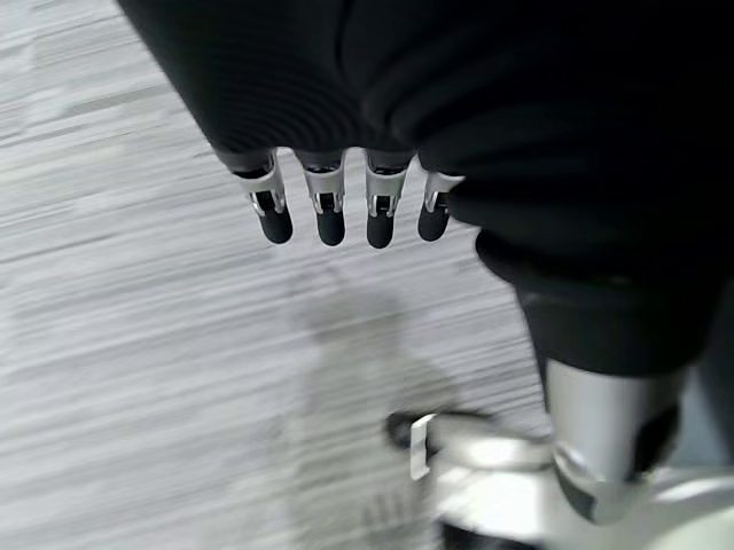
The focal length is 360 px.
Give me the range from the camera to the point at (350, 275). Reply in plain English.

The point at (350, 275) has a depth from the camera of 639 mm.

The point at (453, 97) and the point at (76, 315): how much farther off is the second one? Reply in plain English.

The offset in depth of the point at (76, 315) relative to the point at (453, 97) is 558 mm.

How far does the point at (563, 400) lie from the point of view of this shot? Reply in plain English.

From the lens, the point at (563, 400) is about 64 mm away.

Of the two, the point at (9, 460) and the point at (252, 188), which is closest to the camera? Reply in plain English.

Between the point at (9, 460) and the point at (252, 188), the one that comes first in depth is the point at (252, 188).

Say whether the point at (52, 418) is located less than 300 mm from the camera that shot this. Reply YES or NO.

NO

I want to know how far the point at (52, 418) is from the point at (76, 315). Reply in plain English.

The direct distance between the point at (52, 418) and the point at (76, 315) works out to 167 mm.

